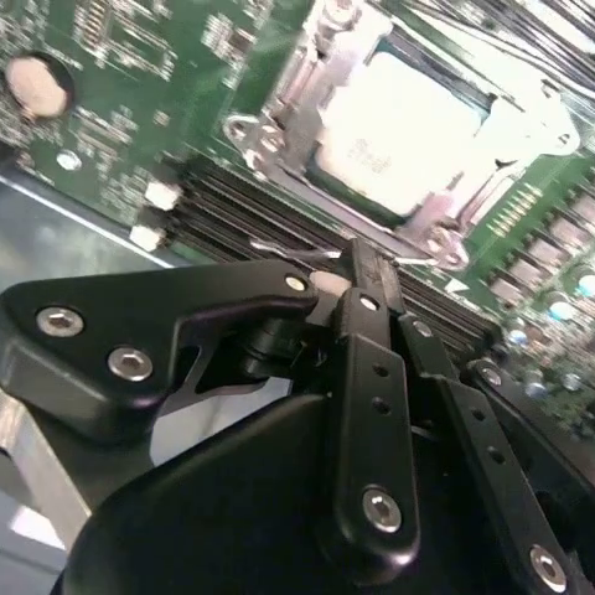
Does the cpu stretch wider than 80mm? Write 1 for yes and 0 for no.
0
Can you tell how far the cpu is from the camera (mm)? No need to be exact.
Roughly 158mm.
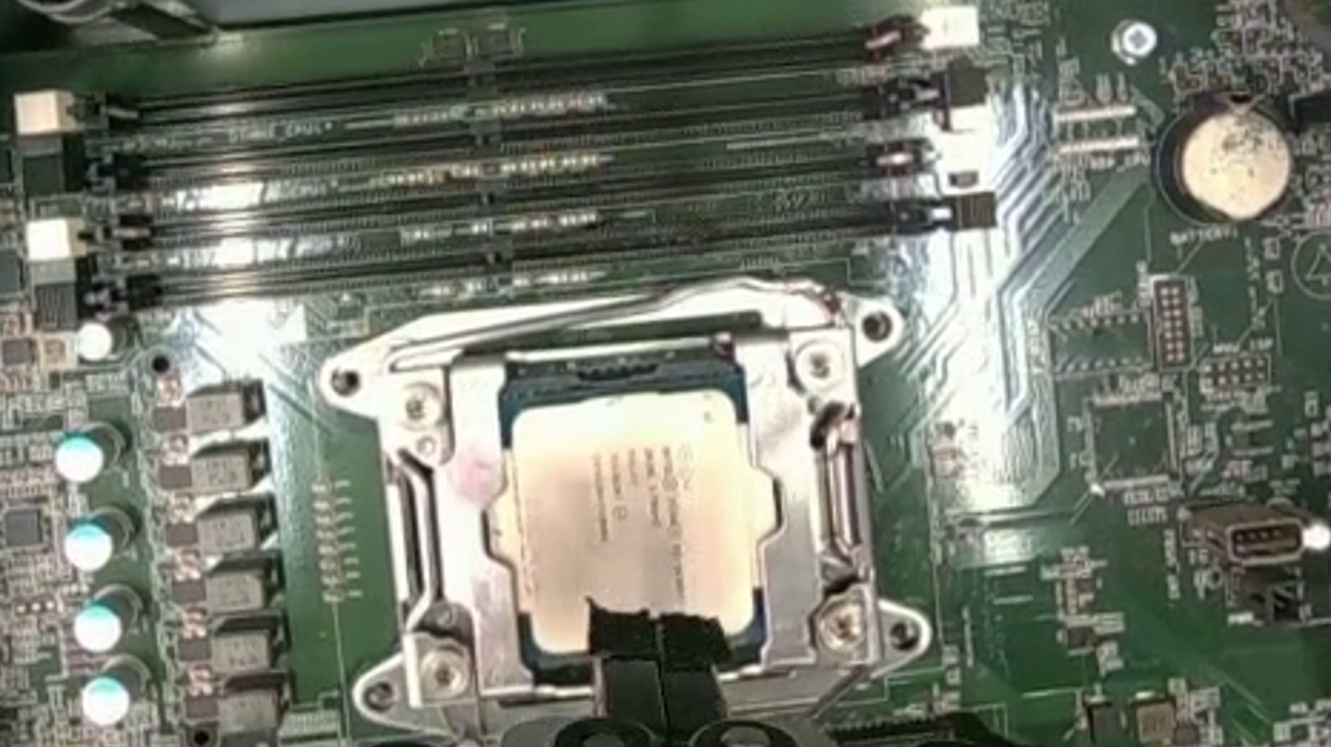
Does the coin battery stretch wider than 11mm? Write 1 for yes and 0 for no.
1
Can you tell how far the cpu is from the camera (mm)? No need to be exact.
Roughly 195mm.
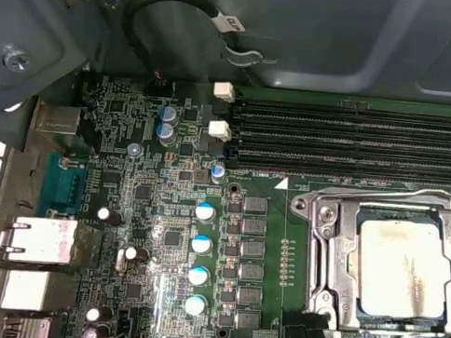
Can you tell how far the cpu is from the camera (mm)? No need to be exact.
Roughly 170mm.
